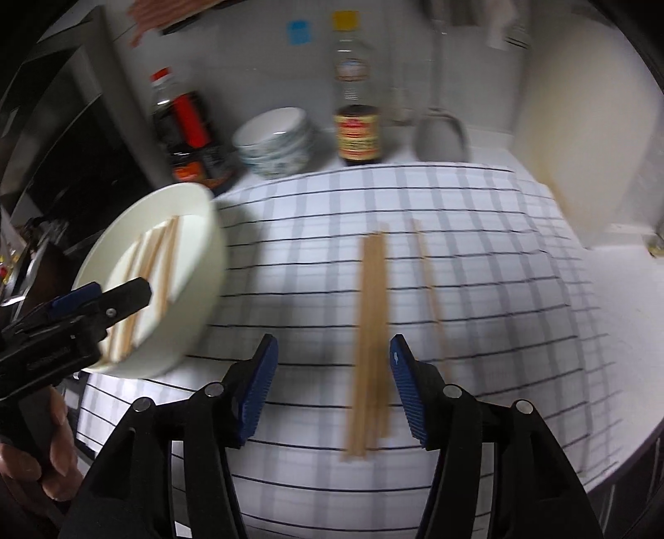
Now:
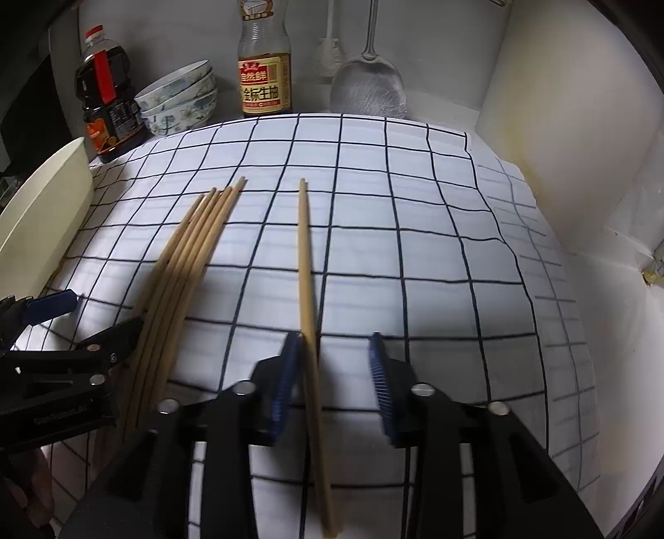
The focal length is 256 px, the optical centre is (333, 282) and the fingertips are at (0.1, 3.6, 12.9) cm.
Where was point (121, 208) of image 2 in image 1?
[267, 249]
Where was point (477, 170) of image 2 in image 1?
[524, 198]
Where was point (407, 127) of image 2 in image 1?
[475, 170]
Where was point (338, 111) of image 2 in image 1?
[421, 157]
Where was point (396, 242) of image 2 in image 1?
[484, 264]
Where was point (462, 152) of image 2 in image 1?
[512, 185]
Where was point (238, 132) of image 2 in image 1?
[353, 181]
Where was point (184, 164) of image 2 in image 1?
[313, 208]
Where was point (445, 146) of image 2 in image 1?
[501, 182]
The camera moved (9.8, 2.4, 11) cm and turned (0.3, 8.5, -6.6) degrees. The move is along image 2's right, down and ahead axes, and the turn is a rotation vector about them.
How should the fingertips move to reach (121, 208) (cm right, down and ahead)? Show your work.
In image 1: (267, 249)
Lens distortion: too large to triangulate
Estimated depth ≈ 18.9 cm
Right of the camera ≈ -22.0 cm
Down from the camera ≈ -7.8 cm
From the fingertips = (right, down, depth) − fingertips = (-22.0, -7.8, 18.9) − (0.1, 3.6, 12.9) = (-22.1, -11.4, 6.0) cm
Would closing now pinch that exact spot? no
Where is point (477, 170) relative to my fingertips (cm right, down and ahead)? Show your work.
In image 1: (524, 198)
Lens distortion: significant, but it mostly cancels in the depth
Corrected for the turn = (524, 198) rotated by (-0.3, -8.5, 6.6) degrees = (477, 225)
Disparity in y = 225 − 170 = 55 px
Pixels from centre = 225 − 282 = -57 px
Depth = (focal length × move down − pixels from centre × move ahead) / disparity = (256 × 2.4 − (-57) × 11) / 55 = (614.4 − (-627)) / 55 = 1241.4 / 55 = 22.6 cm
Right of the camera ≈ 15.6 cm
Down from the camera ≈ -12.2 cm
From the fingertips = (right, down, depth) − fingertips = (15.6, -12.2, 22.6) − (0.1, 3.6, 12.9) = (15.5, -15.8, 9.7) cm
Would closing now pinch that exact spot? no
